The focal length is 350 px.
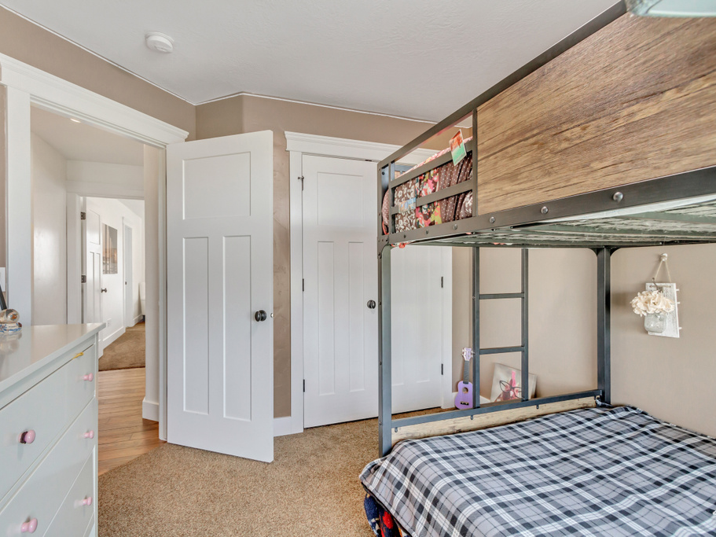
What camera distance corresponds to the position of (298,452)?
2273mm

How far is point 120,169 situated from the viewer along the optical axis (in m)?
3.89

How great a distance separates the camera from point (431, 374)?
3.04 metres

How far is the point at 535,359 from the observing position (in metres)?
2.49

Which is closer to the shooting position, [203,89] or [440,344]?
[203,89]

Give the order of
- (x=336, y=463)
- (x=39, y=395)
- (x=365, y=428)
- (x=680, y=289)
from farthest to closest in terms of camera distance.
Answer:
1. (x=365, y=428)
2. (x=336, y=463)
3. (x=680, y=289)
4. (x=39, y=395)

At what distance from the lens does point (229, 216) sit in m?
2.23

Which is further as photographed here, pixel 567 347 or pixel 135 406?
pixel 135 406

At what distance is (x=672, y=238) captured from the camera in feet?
5.17

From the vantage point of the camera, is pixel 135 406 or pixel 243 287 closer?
pixel 243 287

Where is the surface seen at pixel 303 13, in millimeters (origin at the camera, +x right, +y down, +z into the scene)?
(-266, -1232, 1692)

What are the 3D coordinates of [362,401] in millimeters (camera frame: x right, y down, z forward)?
(32, 1051, 2782)

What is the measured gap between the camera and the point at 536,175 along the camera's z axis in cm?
84

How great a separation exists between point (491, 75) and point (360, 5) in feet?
3.60

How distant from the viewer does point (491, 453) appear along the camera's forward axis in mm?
1451

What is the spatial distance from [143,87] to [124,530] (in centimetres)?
247

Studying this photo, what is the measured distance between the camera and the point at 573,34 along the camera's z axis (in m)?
0.74

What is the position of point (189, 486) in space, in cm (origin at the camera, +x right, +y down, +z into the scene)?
(-93, 119, 189)

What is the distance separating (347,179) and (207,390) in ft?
5.90

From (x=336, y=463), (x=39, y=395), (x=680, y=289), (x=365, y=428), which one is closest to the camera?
(x=39, y=395)

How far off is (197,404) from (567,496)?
2073 millimetres

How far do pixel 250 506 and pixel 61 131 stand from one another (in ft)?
11.2

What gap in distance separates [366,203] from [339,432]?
5.70 feet
